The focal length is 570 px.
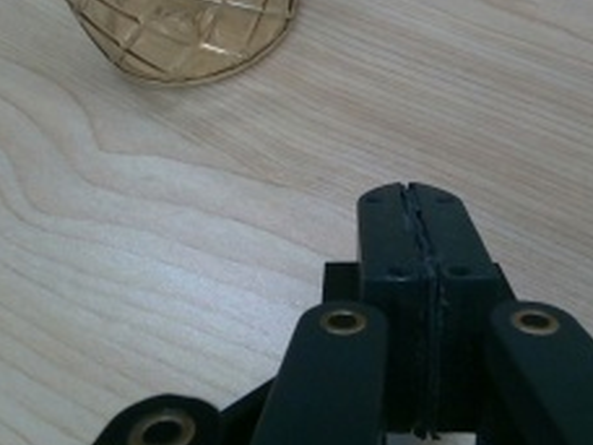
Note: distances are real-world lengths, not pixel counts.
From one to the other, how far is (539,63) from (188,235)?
0.111 metres

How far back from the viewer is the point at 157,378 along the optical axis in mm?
136

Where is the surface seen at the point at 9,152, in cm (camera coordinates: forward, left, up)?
(18.0, 8.6, 2.2)

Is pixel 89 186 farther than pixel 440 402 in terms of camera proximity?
Yes

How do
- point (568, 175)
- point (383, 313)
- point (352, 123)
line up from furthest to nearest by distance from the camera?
point (352, 123)
point (568, 175)
point (383, 313)

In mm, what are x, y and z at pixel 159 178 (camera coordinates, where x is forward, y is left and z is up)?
(164, 38, 13)

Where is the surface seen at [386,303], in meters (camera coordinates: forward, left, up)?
(0.079, -0.013, -0.011)

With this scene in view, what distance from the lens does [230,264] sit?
14.6 cm

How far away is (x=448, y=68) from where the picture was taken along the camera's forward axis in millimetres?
163

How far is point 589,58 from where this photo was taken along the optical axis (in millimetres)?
154

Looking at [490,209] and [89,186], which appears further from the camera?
[89,186]

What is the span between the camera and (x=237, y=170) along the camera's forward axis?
0.160 metres

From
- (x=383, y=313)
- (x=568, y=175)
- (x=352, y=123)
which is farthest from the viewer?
(x=352, y=123)

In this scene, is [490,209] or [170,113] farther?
[170,113]

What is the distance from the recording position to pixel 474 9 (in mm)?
172

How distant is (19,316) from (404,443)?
0.102 meters

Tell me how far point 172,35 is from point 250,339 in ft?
0.288

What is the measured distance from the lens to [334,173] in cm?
15.3

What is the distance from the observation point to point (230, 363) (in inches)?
5.28

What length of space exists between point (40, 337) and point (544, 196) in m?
0.130

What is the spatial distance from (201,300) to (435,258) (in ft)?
0.250

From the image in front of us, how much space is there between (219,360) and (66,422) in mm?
37

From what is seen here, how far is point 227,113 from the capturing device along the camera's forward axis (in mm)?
171
